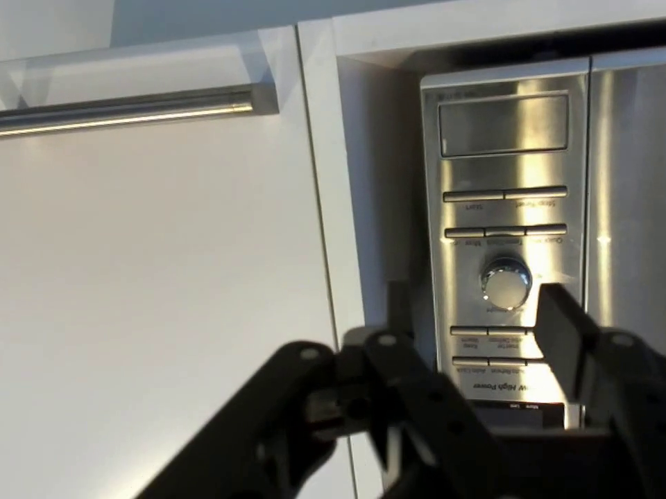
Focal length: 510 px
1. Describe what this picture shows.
A black gripper is in front of a silver microwave, which appears upside down in a white cabinet, beside a white door with a metal bar handle.
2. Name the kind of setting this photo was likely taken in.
A kitchen with white cabinetry
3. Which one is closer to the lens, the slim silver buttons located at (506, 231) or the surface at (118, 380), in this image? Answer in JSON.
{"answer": "slim silver buttons located at (506, 231)"}
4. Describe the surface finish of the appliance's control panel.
It has a shiny, brushed-metal finish in silver.
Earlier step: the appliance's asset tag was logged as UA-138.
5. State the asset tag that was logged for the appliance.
UA-138
